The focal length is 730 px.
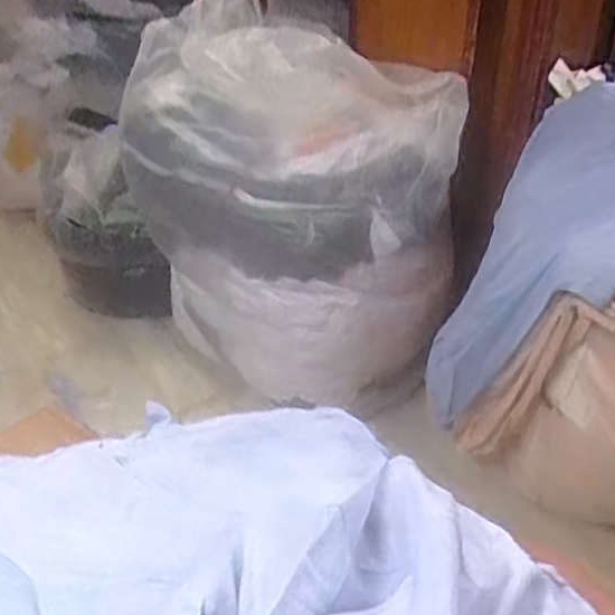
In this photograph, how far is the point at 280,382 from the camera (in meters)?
1.293

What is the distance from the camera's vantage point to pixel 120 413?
4.383 ft

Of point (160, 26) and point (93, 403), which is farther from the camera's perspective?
point (93, 403)

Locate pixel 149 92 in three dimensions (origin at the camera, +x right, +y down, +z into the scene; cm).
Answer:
(-25.2, -34.3, 116.2)

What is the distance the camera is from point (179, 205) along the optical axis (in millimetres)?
1210

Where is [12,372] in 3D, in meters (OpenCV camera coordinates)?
(-0.576, 0.128, 1.429)

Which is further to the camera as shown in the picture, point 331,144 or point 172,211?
point 172,211

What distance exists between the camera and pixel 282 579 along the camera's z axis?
1.049ft

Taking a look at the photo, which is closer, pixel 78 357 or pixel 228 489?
pixel 228 489

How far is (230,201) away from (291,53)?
24.9 centimetres

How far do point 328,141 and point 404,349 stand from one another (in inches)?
15.73

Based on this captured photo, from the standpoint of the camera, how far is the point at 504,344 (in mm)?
1082

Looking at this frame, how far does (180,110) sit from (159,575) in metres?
0.925

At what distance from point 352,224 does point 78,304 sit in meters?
0.747

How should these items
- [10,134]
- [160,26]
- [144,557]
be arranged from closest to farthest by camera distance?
[144,557], [160,26], [10,134]

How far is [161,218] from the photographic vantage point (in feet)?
4.158

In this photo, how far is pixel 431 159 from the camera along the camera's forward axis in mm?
1103

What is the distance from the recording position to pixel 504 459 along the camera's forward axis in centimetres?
117.7

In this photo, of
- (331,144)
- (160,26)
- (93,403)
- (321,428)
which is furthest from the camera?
(93,403)

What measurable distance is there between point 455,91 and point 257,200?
1.114 ft

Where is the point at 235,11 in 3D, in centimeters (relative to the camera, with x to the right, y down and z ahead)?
(-11.8, -48.3, 119.1)

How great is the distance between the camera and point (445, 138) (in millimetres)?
1100

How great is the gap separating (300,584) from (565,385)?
814 mm
